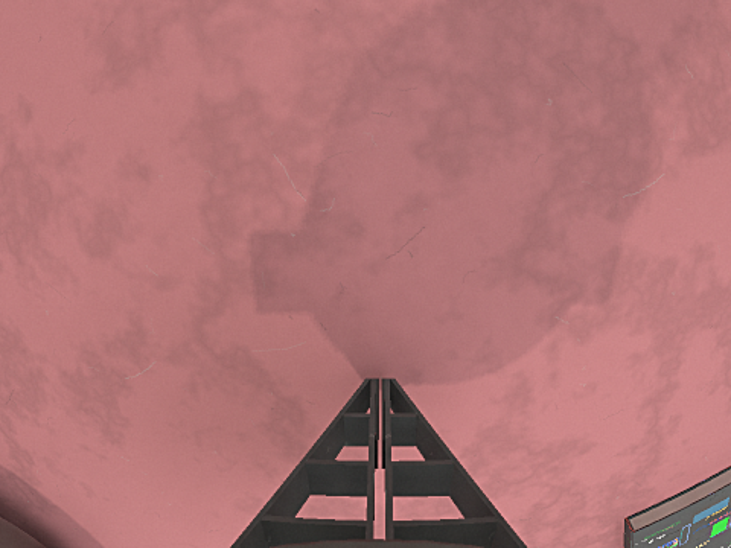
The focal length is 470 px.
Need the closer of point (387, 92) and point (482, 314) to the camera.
point (387, 92)
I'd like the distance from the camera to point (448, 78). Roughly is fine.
about 114 millimetres
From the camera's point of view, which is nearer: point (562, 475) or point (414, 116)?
point (414, 116)
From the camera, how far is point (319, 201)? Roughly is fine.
about 127 millimetres
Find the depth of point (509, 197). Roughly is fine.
about 127 millimetres
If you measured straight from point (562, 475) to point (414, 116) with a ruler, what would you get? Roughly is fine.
about 151 millimetres
